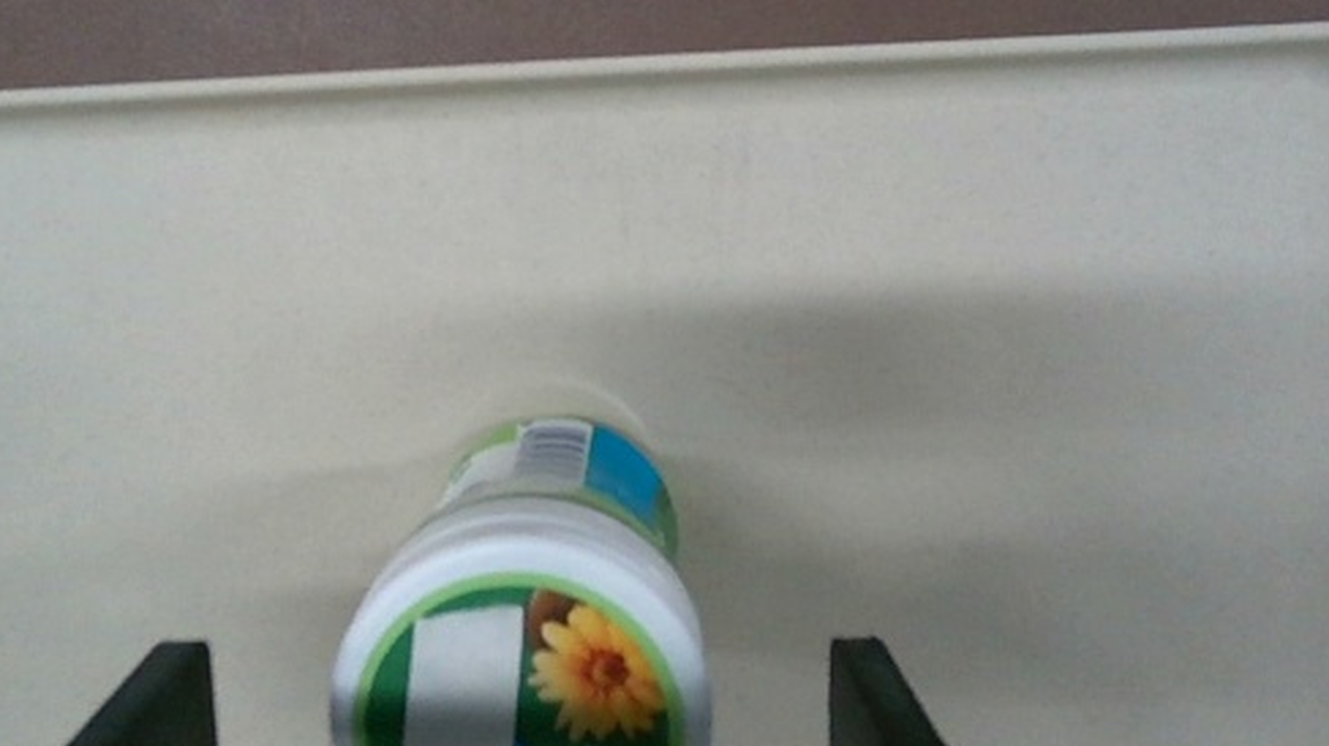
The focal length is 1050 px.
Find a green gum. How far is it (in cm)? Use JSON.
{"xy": [521, 714], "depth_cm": 14.5}
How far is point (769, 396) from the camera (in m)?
0.225
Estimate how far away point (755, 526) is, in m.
0.228
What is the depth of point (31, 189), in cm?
22.5
